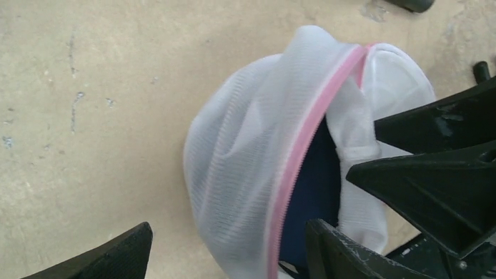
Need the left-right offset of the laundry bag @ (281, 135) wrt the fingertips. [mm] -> Right by 24mm.
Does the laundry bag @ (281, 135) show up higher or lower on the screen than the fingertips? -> Higher.
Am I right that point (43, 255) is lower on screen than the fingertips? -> Yes.
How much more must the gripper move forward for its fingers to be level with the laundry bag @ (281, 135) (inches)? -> 1.4in.
